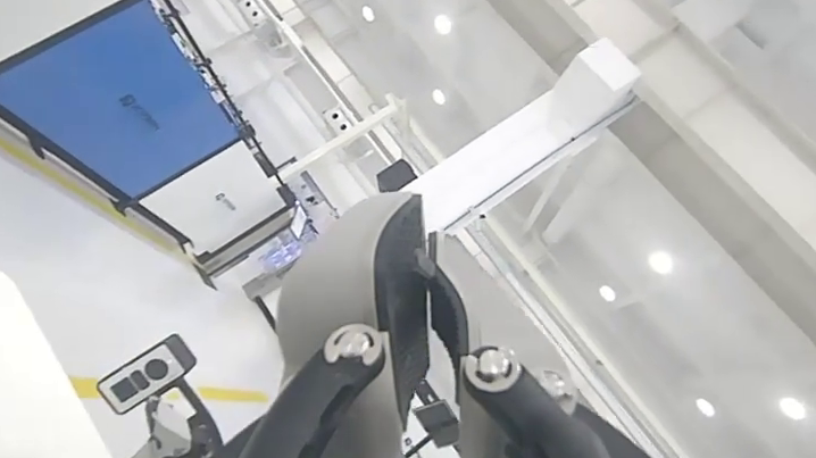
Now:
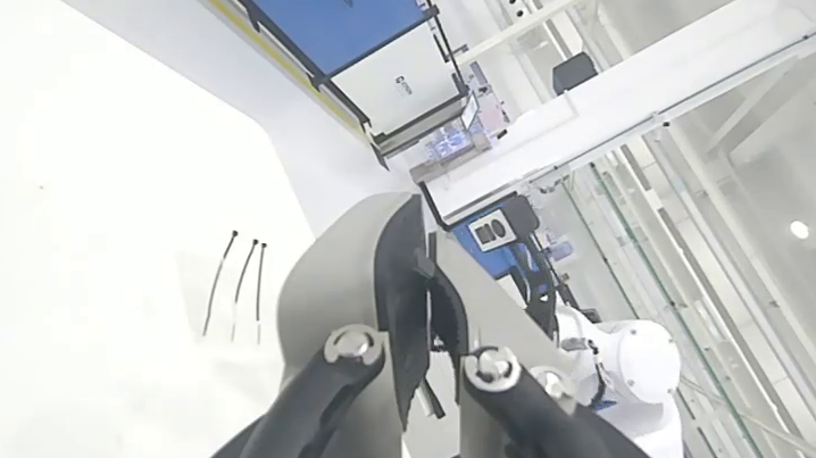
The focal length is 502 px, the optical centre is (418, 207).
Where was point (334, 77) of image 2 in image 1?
[143, 200]
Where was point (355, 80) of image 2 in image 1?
[167, 200]
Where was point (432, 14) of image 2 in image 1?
[248, 133]
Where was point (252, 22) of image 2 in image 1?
[35, 149]
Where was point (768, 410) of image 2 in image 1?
out of view
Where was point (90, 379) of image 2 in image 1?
out of view
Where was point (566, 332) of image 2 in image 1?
hidden
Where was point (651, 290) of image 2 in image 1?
hidden
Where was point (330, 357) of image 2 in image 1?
on the gripper
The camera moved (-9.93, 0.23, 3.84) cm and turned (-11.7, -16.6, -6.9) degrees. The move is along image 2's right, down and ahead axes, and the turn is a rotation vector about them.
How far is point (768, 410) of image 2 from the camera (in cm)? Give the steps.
Match in image 1: out of view, so can't triangulate
Estimated depth ~ 423.4 cm
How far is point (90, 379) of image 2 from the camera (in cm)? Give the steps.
Match in image 1: out of view, so can't triangulate
Estimated depth ~ 31.3 cm
